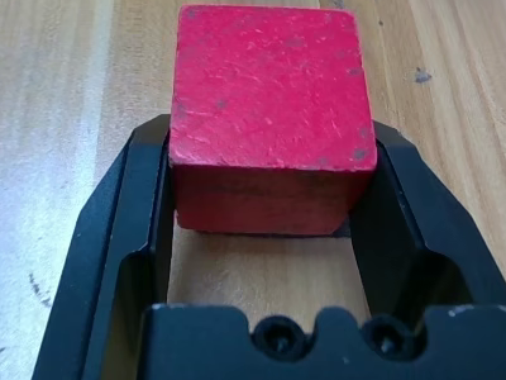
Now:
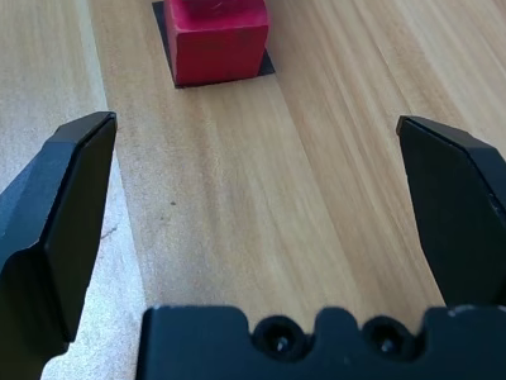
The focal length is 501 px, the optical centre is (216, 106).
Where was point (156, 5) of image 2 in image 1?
hidden
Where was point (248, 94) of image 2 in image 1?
[306, 265]
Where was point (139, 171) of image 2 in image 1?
hidden
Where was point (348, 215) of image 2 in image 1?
out of view
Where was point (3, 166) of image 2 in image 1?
out of view
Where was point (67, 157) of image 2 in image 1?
on the gripper
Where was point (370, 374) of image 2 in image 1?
on the gripper
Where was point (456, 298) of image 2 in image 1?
on the gripper
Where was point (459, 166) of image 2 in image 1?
on the gripper
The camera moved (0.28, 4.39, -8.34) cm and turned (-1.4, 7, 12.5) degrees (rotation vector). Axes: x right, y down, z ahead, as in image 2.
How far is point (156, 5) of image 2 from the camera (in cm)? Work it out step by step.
Match in image 1: hidden, so can't triangulate
Depth by eye ≈ 25.6 cm
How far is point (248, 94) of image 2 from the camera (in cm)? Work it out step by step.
Match in image 1: (306, 265)
Lens distortion: small
Corrected for the turn = (306, 265) rotated by (1.4, -7, -12.5) degrees = (274, 233)
Shift in y = 233 − 94 = 139 px
Pixels from centre = 233 − 106 = 127 px
Depth = (focal length × move down − pixels from centre × move ahead) ÷ shift = (501 × 4.39 − 127 × (-8.34)) ÷ 139 = (2199.39 − (-1059.18)) ÷ 139 = 3258.57 ÷ 139 = 23.4 cm
